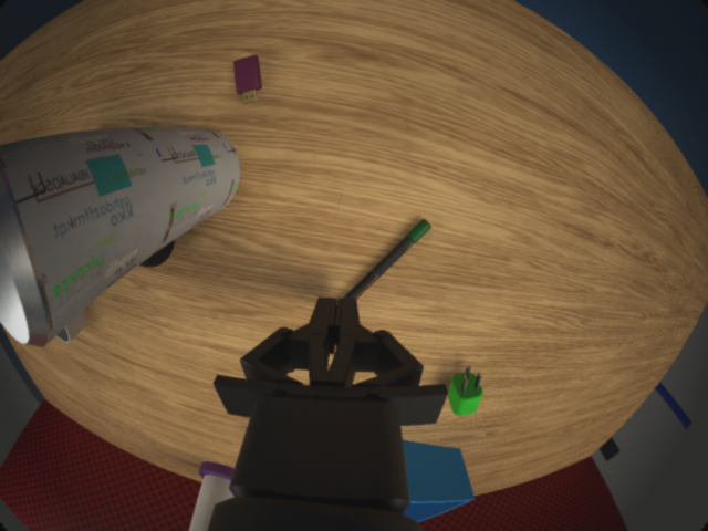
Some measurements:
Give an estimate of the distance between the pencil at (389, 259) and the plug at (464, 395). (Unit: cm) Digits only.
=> 13.5
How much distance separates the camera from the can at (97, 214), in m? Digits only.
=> 0.044
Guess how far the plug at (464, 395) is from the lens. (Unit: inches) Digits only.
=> 7.7
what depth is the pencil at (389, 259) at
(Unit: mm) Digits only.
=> 161
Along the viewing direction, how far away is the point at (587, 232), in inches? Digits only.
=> 6.4
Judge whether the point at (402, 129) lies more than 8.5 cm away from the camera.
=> Yes.
